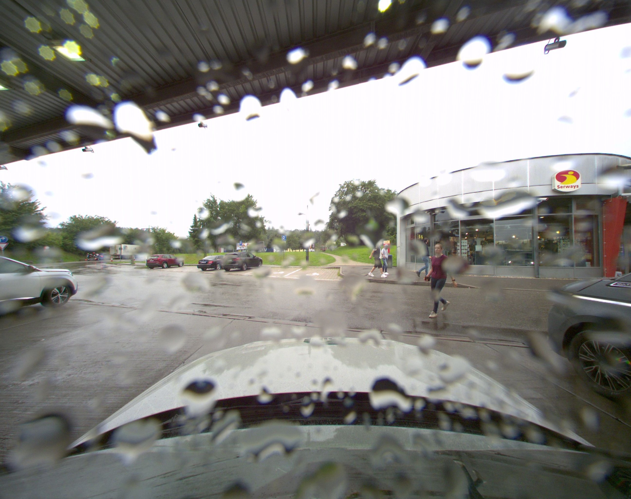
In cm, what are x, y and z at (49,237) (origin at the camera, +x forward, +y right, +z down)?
(4767, -5463, -218)

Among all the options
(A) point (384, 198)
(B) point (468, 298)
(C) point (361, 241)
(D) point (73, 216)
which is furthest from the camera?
(D) point (73, 216)

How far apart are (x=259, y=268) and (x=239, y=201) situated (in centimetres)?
3533

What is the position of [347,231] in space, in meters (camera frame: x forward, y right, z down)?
(51.29, 6.08, -3.53)

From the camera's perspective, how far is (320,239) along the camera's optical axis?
7566 centimetres

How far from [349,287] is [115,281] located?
13.1m

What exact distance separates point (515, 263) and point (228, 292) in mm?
13333

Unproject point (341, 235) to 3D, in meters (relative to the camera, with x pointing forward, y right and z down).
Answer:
(49.43, 4.47, -2.65)

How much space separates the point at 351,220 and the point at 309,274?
31.3 m

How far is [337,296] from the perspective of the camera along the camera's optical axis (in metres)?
7.65

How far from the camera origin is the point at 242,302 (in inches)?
282

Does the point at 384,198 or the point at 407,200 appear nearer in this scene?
the point at 407,200

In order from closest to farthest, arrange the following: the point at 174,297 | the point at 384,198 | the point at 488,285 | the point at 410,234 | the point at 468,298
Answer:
the point at 468,298 → the point at 174,297 → the point at 488,285 → the point at 410,234 → the point at 384,198

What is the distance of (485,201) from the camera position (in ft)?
38.9

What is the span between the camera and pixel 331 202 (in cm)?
4665

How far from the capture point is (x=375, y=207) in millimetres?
40559

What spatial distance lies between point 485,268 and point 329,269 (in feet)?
32.4

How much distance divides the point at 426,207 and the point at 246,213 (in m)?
43.1

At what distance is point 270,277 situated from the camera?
14162 mm

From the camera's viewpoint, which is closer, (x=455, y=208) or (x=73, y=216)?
(x=455, y=208)

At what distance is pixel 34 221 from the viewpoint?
132 ft

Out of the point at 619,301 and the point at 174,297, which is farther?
the point at 174,297

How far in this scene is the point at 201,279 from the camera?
21.3 meters
